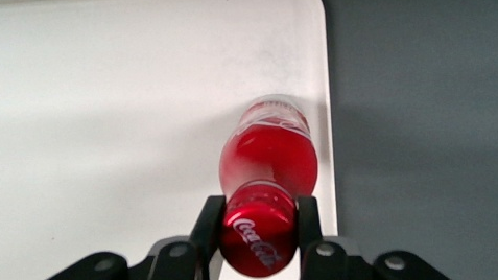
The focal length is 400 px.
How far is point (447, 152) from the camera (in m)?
0.32
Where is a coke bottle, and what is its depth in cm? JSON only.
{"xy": [265, 181], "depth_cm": 14.0}
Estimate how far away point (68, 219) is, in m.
0.34
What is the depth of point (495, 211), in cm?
32.1
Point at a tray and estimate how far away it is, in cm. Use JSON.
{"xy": [99, 92], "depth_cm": 32.3}
